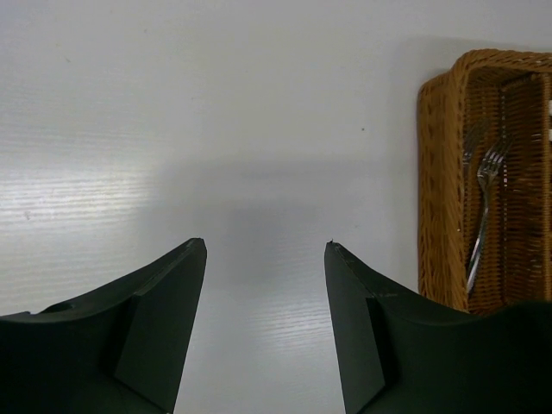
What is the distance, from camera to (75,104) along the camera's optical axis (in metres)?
0.262

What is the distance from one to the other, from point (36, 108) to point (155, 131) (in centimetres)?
8.7

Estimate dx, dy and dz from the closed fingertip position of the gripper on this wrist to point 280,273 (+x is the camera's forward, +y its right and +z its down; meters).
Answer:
(0.173, 0.011, 0.044)

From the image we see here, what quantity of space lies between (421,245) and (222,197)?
0.725ft

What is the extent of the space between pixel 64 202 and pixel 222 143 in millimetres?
135

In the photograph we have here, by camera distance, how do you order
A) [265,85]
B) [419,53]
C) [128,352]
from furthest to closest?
[419,53] → [265,85] → [128,352]

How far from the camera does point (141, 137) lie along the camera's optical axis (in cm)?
27.9

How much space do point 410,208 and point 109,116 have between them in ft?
1.004

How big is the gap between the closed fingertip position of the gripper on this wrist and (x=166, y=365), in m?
0.063

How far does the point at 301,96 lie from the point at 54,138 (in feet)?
0.694

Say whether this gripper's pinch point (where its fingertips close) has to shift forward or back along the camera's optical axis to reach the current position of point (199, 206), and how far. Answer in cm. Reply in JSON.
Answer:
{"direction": "forward", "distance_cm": 14.7}

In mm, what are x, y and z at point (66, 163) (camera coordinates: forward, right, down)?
(262, -163, -36)

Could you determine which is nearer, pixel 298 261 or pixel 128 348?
pixel 128 348

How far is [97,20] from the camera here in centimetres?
26.5

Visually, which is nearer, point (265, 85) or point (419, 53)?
point (265, 85)

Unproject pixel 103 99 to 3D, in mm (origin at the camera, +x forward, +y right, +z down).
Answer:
(268, -138, -88)

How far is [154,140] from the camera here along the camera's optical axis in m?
0.282

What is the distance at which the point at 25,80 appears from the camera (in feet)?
0.824

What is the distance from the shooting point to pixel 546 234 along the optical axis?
0.352m

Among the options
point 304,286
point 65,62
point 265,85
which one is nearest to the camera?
point 65,62

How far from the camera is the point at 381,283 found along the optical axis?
0.312 ft

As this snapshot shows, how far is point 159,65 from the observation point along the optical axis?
0.280 m

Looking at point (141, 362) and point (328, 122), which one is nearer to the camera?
point (141, 362)

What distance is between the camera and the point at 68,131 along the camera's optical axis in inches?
10.30

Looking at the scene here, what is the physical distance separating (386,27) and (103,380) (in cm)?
38.9

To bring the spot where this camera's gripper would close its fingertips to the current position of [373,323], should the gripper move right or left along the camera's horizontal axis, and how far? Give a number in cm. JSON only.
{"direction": "right", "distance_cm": 2.8}

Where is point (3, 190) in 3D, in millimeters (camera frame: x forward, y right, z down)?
(250, -203, -15)
